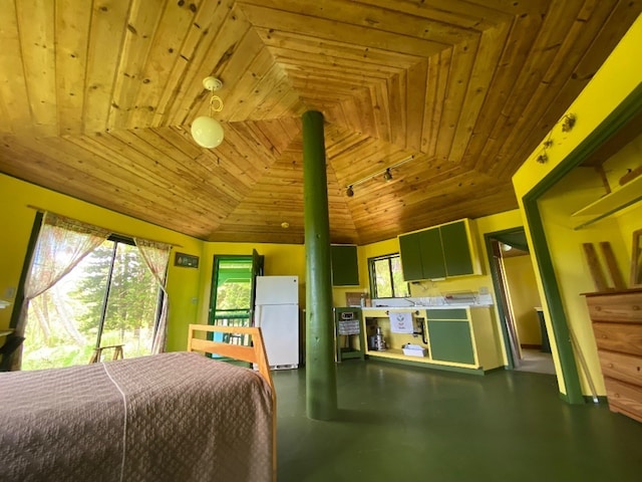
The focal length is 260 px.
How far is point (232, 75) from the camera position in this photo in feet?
6.93

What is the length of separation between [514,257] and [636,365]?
415 centimetres

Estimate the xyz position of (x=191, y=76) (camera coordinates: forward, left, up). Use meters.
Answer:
(2.05, 1.04, 1.31)

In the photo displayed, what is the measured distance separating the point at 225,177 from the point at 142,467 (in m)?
3.26

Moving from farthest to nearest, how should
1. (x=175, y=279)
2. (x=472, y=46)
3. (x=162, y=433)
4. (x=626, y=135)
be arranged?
(x=175, y=279)
(x=626, y=135)
(x=472, y=46)
(x=162, y=433)

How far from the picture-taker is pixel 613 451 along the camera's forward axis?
1.59 m

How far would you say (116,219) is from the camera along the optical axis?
11.6ft

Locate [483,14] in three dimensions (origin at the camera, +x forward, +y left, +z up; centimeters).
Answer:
(161, -102, 142)

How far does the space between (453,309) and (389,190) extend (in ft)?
6.50

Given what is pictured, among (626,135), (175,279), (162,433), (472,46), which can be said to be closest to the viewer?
(162,433)

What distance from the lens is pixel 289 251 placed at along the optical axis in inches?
206

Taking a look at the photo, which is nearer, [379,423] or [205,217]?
[379,423]

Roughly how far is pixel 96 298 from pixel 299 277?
3.05 meters

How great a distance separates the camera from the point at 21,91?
6.17ft

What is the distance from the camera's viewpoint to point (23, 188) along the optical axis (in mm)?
2607

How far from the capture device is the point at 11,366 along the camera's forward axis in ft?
7.80

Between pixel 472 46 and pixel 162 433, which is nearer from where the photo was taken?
pixel 162 433

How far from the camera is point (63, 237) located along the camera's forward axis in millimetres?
2926

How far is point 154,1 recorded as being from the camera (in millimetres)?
1516

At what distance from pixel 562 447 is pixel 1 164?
16.5 feet

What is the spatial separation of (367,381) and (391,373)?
0.54 meters

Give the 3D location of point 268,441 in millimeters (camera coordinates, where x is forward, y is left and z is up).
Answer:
(1286, 264, -1002)

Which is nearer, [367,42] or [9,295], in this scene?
[367,42]
